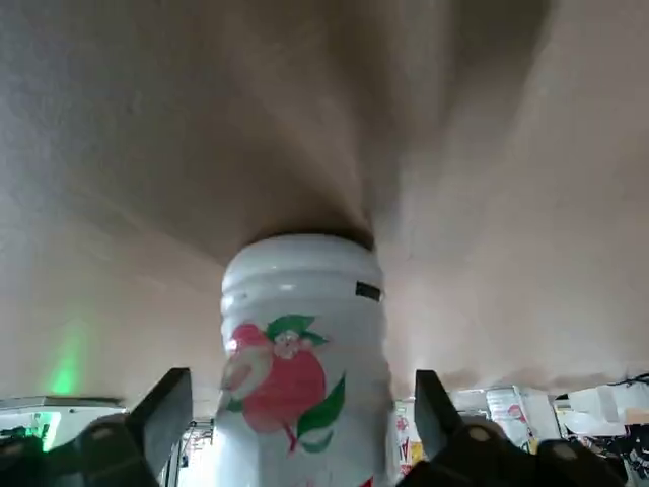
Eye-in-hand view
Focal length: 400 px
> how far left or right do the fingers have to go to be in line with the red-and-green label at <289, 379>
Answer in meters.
0.002 m to the left
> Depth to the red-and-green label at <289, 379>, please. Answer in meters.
0.117 m
